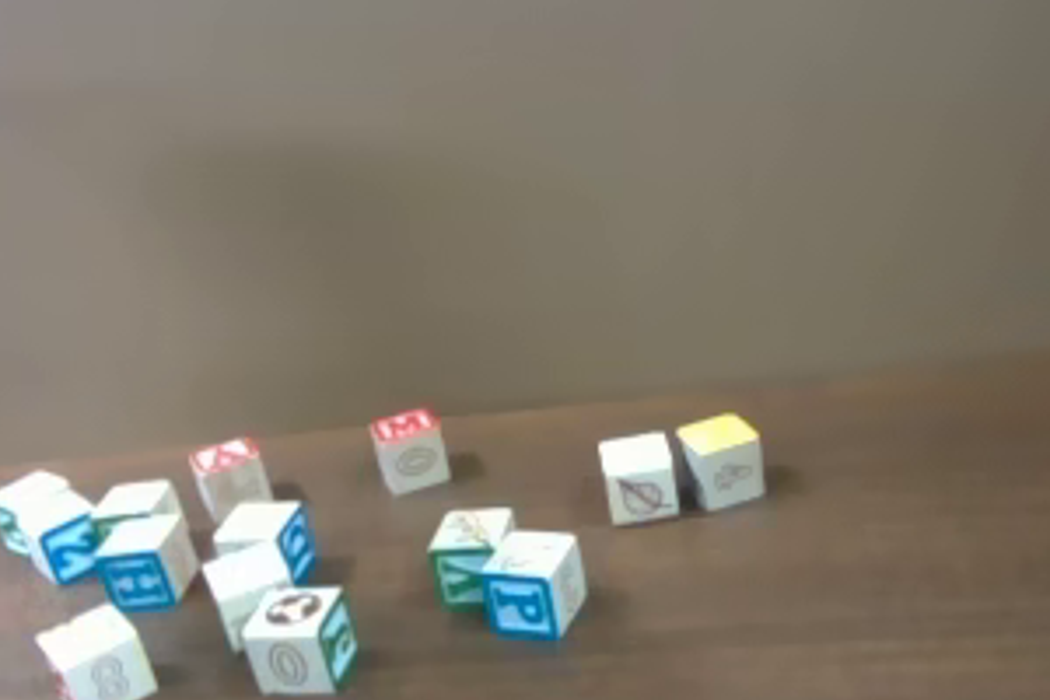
Q: Do you think the football cube at x=299, y=638 is too wide for the gripper fingers if they open to 30 millimetres?
A: yes
Q: which way does the football cube at x=299, y=638 move in the image to get to the red-rimmed cube at x=407, y=435, up or down?
A: up
